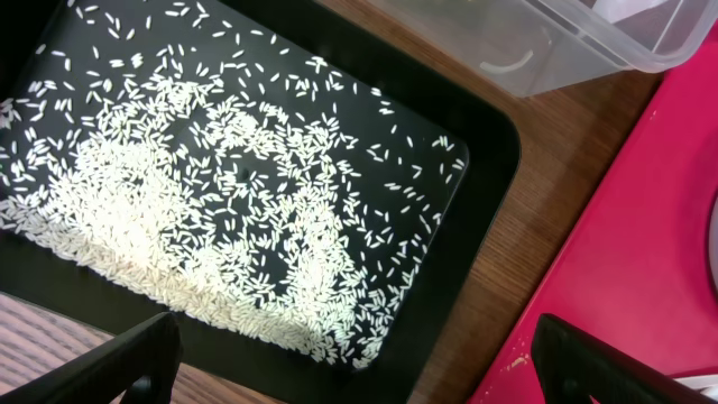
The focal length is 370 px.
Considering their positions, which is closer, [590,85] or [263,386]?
[263,386]

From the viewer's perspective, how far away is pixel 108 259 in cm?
19.9

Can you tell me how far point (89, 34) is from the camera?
194 mm

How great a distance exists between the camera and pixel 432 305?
0.687 ft

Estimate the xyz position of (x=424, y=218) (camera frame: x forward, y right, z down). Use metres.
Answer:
(0.231, 0.041, 0.009)

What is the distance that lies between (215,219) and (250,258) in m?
0.03

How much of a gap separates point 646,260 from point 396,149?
204 mm

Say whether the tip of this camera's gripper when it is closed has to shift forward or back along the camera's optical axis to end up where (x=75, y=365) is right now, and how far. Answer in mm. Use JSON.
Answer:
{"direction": "back", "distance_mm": 30}

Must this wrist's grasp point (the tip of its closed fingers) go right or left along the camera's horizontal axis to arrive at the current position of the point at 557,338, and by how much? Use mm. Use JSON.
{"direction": "right", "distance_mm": 47}

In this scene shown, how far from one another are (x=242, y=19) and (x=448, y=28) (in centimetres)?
11.8

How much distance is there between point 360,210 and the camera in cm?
22.3

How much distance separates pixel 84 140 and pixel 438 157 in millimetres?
202

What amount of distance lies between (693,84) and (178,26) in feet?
1.15

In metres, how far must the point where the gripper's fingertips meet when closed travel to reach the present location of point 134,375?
0.05

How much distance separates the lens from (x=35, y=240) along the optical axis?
0.635 ft

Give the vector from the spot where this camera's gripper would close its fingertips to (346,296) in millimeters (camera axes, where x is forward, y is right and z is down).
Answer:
(129, -7, 24)

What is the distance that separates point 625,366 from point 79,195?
0.24 metres

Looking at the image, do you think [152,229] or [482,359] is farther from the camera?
[482,359]

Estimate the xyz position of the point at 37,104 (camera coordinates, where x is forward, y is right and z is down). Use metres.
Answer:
(0.192, -0.171, -0.052)

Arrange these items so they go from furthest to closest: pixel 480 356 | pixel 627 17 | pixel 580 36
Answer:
pixel 480 356 > pixel 627 17 > pixel 580 36

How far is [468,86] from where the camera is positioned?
236mm

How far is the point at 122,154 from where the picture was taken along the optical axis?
199 millimetres

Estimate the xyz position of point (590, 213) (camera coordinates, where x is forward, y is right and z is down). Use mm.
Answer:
(253, 162, 7)

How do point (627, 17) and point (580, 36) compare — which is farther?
point (627, 17)

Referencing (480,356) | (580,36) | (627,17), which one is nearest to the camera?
(580,36)

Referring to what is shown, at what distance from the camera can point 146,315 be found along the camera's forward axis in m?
0.19

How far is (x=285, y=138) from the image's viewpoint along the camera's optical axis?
0.21 m
